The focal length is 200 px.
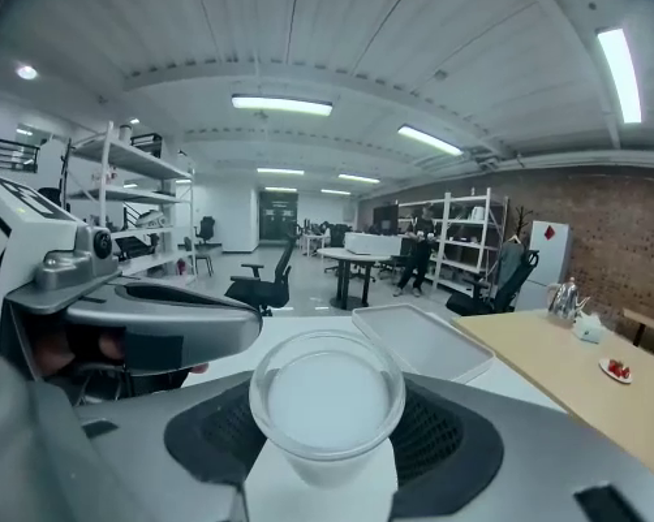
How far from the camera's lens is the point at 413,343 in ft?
1.633

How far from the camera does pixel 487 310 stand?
5.039 ft

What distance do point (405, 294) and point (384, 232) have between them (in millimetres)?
1988

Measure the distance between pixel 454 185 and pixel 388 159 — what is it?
1.646 metres

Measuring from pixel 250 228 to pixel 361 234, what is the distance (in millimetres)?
5087

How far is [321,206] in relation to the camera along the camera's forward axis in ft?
20.460

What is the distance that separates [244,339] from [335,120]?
372.1 cm

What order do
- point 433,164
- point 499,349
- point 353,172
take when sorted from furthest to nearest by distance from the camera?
point 353,172, point 433,164, point 499,349

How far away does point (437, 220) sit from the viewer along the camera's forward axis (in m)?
3.806

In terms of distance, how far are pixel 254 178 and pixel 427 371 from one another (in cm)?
691.3

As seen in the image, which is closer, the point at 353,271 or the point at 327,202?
the point at 353,271

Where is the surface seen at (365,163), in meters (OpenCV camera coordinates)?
(1.004, -2.603, 4.924)

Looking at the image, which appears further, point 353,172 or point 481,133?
point 353,172

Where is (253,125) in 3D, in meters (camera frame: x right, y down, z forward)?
(-1.333, -2.485, 3.124)

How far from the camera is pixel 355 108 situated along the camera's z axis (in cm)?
253.1

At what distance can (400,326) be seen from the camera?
589 mm

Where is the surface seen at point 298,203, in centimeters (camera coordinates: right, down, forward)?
(-88.9, -182.7, 613.6)

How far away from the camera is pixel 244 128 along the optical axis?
318.7 centimetres

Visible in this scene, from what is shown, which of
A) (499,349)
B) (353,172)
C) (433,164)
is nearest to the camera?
(499,349)

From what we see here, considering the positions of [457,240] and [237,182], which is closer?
[457,240]

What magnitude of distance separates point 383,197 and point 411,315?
622.5 centimetres

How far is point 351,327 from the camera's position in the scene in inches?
23.13

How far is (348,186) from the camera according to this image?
6031 mm
